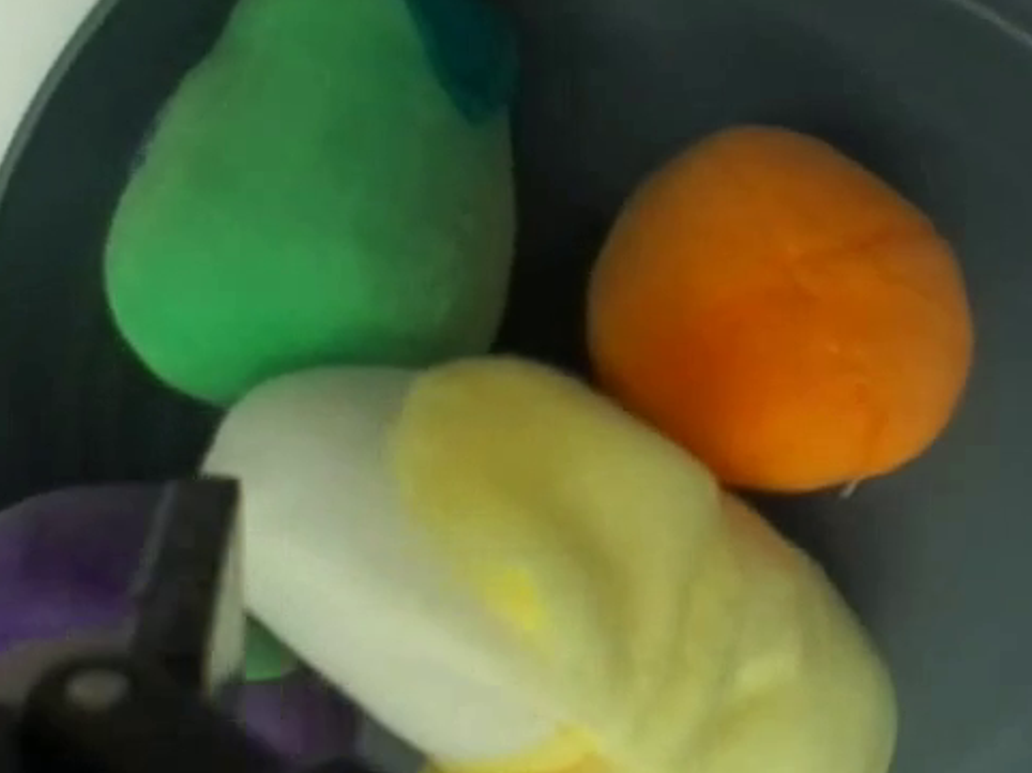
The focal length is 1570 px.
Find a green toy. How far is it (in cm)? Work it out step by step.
Pixel: (307, 253)
Edge pixels: (155, 130), (508, 130)
Span in the image = 508 − 155 = 353 px
Real span ≈ 5.1 cm
Distance = focal length × real span ÷ span in the image = 1570 × 5.1 ÷ 353 = 22.7 cm
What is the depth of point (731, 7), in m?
0.249
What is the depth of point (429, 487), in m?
0.193
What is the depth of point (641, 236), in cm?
23.1
